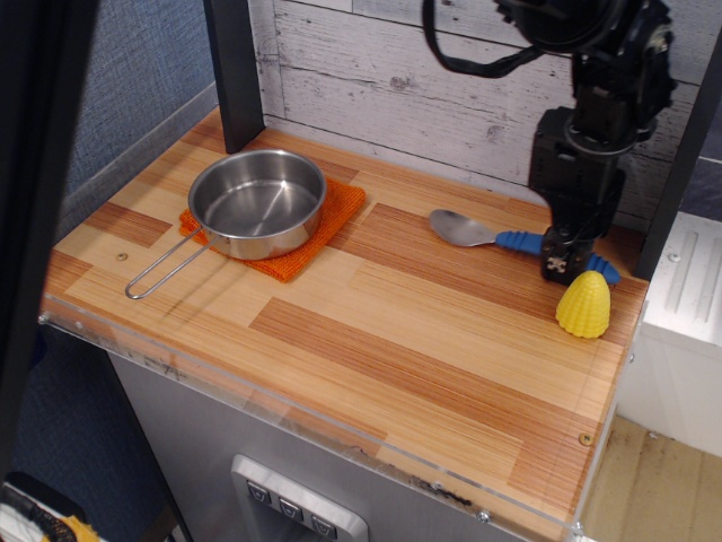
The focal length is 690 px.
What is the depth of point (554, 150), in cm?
41.0
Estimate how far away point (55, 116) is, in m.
0.139
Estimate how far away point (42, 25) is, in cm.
12.9
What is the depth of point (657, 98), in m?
0.374
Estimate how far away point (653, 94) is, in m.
0.367
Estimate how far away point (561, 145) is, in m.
0.405
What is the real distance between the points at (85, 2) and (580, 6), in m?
0.206
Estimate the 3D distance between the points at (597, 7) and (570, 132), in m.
0.130
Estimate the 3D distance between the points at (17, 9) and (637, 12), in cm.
27.7
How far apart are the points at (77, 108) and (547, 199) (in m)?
0.339
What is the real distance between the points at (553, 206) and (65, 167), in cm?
33.5
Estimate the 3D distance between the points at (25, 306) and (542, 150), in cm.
32.9
